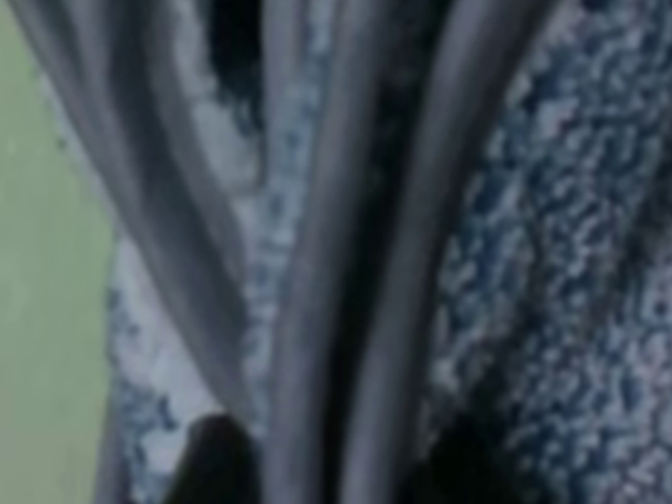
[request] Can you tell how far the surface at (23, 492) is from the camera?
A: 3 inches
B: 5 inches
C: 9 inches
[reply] C
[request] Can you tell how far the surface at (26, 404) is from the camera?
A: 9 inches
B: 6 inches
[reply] A
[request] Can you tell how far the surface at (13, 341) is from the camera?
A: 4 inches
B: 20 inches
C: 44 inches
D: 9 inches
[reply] D
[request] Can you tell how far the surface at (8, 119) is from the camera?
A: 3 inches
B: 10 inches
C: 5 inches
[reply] B
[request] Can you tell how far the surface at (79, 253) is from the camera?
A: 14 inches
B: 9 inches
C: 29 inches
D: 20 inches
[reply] B
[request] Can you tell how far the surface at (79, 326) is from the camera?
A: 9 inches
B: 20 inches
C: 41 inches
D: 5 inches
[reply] A
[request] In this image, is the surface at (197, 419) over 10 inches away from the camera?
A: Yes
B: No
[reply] B
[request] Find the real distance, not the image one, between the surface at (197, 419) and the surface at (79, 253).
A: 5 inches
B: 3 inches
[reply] A
